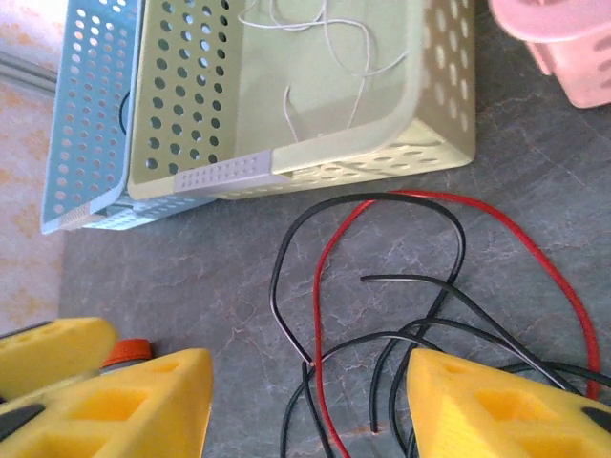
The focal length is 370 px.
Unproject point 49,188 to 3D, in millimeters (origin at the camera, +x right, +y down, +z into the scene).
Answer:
(-272, -39, 386)

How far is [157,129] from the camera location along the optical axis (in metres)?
0.262

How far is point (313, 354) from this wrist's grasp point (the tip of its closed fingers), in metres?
0.145

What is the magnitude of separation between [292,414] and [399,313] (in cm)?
10.2

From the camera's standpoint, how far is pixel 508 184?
0.555 feet

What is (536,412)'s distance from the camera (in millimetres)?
65

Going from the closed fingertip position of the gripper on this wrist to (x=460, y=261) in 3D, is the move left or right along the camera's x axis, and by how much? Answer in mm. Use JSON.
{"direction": "right", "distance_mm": 68}

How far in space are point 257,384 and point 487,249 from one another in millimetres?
179

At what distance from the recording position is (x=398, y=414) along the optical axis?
19.0cm

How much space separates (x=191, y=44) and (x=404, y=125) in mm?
235

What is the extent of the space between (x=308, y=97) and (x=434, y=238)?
0.132 meters

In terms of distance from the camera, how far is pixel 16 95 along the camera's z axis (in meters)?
0.651

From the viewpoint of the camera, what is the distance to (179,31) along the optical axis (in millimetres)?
278

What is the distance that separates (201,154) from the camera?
286 mm

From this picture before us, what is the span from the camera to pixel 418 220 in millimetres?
196

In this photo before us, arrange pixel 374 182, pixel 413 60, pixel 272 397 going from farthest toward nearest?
pixel 272 397 → pixel 374 182 → pixel 413 60

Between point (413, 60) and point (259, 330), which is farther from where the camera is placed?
point (259, 330)

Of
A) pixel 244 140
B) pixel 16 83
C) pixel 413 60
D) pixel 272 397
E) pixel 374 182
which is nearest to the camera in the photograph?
pixel 413 60

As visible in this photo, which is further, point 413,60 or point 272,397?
point 272,397

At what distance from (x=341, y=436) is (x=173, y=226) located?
24.7 centimetres

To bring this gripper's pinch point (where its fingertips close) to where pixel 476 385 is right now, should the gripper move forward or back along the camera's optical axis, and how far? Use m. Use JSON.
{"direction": "back", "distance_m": 0.023}

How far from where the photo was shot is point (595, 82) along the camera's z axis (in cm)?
12.8

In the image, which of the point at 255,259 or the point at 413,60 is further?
the point at 255,259

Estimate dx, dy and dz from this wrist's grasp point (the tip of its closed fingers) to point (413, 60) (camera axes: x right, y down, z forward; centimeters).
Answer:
(3.2, -8.6, 2.1)

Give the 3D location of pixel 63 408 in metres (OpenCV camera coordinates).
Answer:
(-0.042, 0.031, 0.062)

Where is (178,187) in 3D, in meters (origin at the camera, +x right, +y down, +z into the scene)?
(-0.071, -0.021, 0.203)

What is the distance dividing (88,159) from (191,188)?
0.298m
